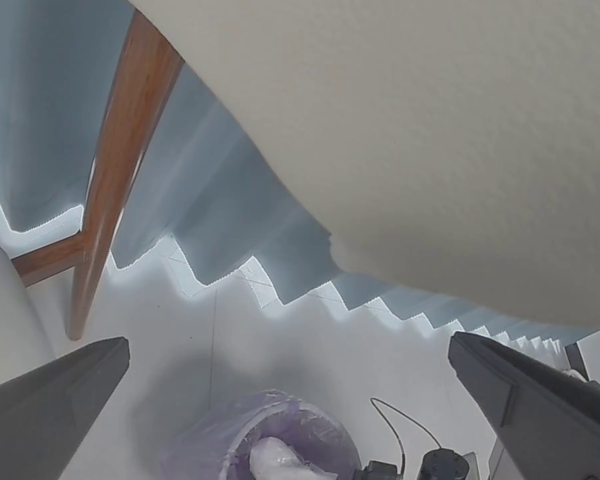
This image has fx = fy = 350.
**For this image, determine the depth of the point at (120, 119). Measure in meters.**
It's 0.140 m away.

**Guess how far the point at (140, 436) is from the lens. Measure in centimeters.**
53.2 cm or so.

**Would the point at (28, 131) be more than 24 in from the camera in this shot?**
no

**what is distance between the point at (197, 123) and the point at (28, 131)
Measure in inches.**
Around 9.4 in.

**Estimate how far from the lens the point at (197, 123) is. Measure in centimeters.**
It's 34.5 cm away.

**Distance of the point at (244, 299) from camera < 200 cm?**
yes

